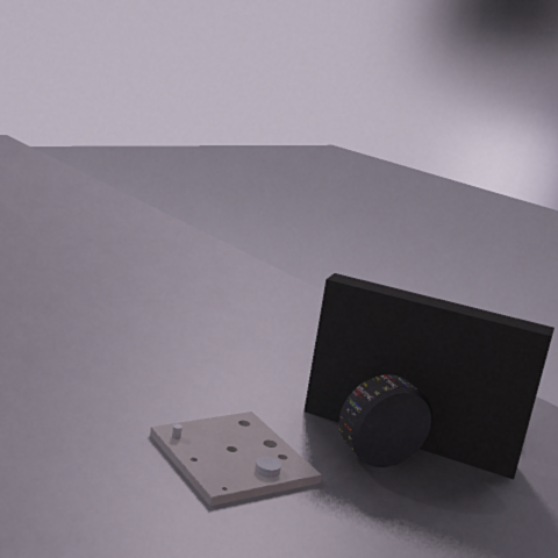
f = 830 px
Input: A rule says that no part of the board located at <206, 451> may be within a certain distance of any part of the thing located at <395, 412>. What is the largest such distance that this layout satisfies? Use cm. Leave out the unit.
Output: 4
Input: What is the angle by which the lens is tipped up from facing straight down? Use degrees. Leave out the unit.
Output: 72
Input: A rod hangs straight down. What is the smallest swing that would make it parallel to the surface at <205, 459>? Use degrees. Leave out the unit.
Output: 90
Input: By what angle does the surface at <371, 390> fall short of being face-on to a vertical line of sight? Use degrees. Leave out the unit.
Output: 34
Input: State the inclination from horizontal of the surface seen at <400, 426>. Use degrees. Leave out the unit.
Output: 90
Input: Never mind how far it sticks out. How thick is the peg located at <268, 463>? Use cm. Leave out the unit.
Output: 2
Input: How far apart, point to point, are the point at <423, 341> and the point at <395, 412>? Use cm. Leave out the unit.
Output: 8
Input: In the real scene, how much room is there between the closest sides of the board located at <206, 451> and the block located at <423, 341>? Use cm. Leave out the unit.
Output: 6
